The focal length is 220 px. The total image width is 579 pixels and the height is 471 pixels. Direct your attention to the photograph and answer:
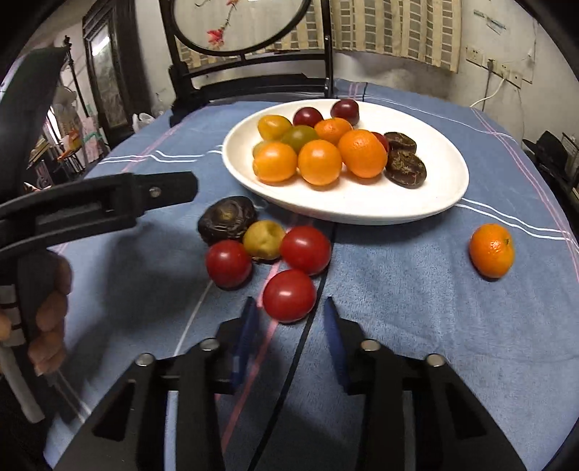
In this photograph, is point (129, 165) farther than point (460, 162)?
Yes

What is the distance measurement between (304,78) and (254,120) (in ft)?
0.641

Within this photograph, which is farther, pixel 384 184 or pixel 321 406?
pixel 384 184

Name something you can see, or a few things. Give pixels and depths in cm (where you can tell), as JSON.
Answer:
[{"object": "mandarin", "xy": [492, 250]}, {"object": "dark brown fruit", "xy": [227, 219], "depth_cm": 15.6}, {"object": "white plate", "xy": [362, 214], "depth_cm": 12.4}, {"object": "small yellow fruit", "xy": [263, 240], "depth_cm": 14.1}]

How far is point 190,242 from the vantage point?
17.1cm

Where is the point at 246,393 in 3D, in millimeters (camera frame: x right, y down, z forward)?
(-24, 81, 101)

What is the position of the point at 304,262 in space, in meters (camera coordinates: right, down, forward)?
(0.008, 0.010, 0.129)

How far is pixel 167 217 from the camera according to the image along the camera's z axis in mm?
193

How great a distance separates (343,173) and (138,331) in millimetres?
219

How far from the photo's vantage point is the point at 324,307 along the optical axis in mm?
130

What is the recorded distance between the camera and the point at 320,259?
0.424ft

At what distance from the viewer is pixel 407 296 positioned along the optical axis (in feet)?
0.413

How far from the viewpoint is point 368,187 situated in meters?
0.185

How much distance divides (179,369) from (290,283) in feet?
0.230

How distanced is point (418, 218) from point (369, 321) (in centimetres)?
7.3

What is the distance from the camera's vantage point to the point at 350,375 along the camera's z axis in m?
0.066

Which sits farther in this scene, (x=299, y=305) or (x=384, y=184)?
(x=384, y=184)

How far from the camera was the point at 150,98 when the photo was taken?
1.102 meters
